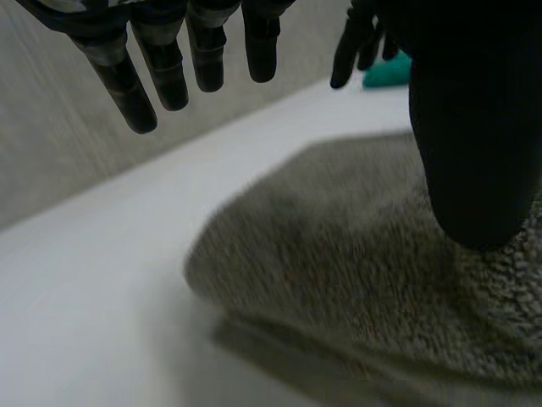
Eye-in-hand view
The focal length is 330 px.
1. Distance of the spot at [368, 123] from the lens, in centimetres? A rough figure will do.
45
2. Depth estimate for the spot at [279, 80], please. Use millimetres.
809
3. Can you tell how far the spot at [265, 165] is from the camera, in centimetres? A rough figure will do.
42
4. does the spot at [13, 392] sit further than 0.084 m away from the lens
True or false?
True.
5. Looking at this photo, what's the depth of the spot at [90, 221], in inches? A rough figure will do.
18
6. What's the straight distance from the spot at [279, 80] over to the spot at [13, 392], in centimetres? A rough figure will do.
76
